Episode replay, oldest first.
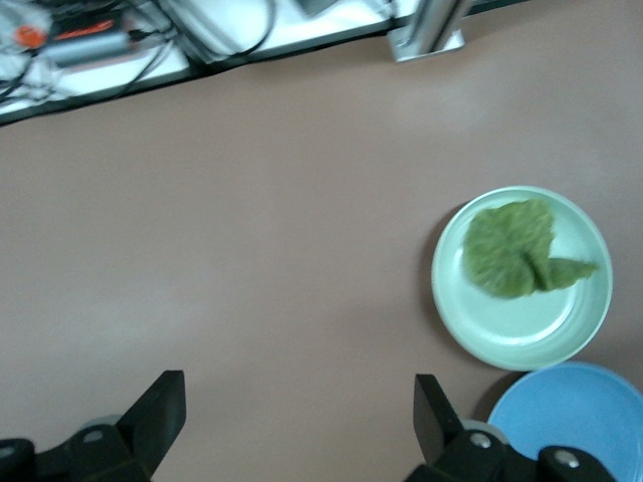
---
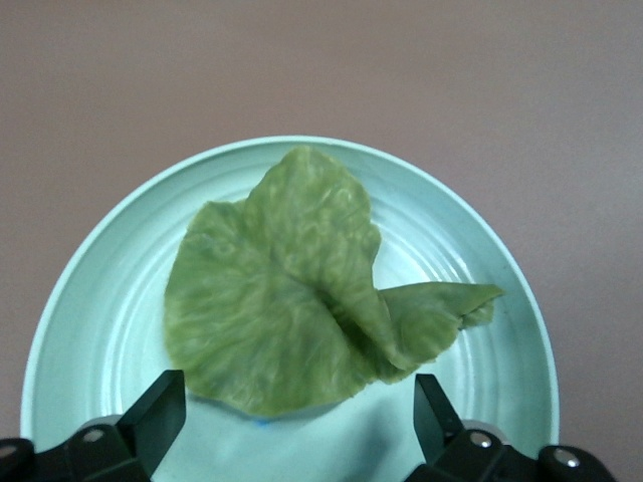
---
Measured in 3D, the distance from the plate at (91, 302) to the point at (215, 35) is 18.3 cm.
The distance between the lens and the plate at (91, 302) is 15.7 cm.
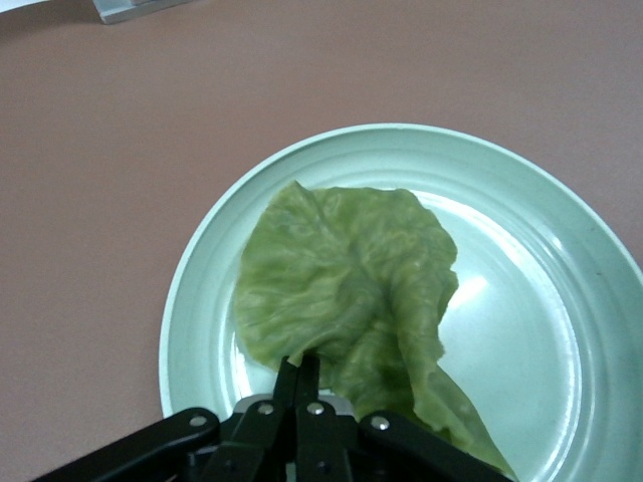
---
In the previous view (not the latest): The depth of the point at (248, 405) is 15.1 cm.
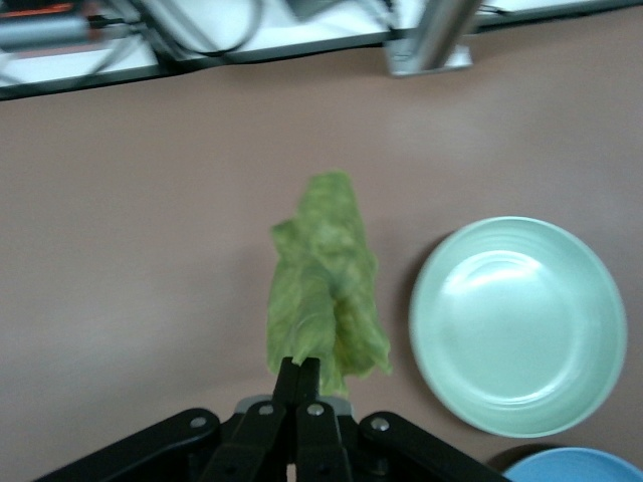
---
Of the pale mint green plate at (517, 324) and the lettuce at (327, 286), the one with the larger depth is the pale mint green plate.
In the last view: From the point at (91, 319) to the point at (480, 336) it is 36.3 cm.
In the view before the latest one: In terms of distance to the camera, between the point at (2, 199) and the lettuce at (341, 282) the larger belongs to the point at (2, 199).
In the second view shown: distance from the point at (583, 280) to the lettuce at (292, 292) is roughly 15.7 cm
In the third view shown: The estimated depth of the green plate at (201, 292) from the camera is 16.1 cm.
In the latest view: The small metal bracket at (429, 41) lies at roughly 35.9 cm from the camera.
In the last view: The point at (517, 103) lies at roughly 41.1 cm from the camera.
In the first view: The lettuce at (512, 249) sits 43.5 cm from the camera.
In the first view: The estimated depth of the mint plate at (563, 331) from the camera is 43.0 cm.
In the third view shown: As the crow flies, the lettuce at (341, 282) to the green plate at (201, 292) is 5.9 cm.
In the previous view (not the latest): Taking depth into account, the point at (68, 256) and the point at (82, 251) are 0.6 cm apart.
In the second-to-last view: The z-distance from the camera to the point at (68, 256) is 18.4 cm.
